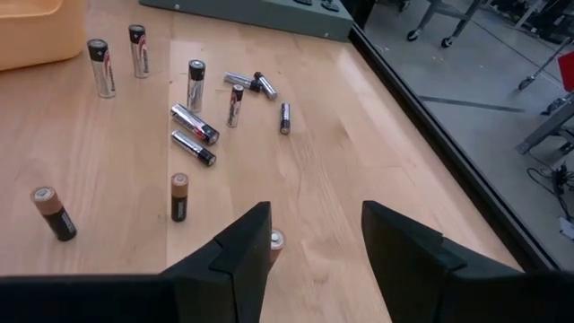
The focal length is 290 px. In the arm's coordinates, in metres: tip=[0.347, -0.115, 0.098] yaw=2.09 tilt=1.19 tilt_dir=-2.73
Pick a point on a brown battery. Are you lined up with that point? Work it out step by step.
Brown battery: pixel (278, 237)
Spot straight below the gripper: (259, 312)
Error right in the picture ≈ -0.001 m
Error up in the picture ≈ 0.022 m
Picture right, in the arm's axes = (cos(yaw), sin(yaw)) = (cos(2.09), sin(2.09)) = (-0.496, 0.868)
Picture up, in the arm's axes = (-sin(yaw), cos(yaw)) = (-0.868, -0.496)
Move = error right * picture right + error up * picture up = -0.001 * (-0.496, 0.868) + 0.022 * (-0.868, -0.496) = (-0.019, -0.012) m
Goal = tip + move = (0.347, -0.115) + (-0.019, -0.012) = (0.328, -0.127) m
Distance to move = sqrt((-0.019)^2 + (-0.012)^2) = 0.022 m
Lined up (within 0.02 m)? 0.022 >= 0.02, so no
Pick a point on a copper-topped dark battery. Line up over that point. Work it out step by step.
Copper-topped dark battery: pixel (180, 179)
Spot straight below the gripper: (259, 312)
Error right in the picture ≈ -0.062 m
Error up in the picture ≈ 0.055 m
Picture right, in the arm's axes = (cos(yaw), sin(yaw)) = (cos(2.09), sin(2.09)) = (-0.496, 0.868)
Picture up, in the arm's axes = (-sin(yaw), cos(yaw)) = (-0.868, -0.496)
Move = error right * picture right + error up * picture up = -0.062 * (-0.496, 0.868) + 0.055 * (-0.868, -0.496) = (-0.017, -0.081) m
Goal = tip + move = (0.347, -0.115) + (-0.017, -0.081) = (0.330, -0.196) m
Distance to move = sqrt((-0.017)^2 + (-0.081)^2) = 0.083 m
Lined up before moving (within 0.02 m)? 0.083 >= 0.02, so no
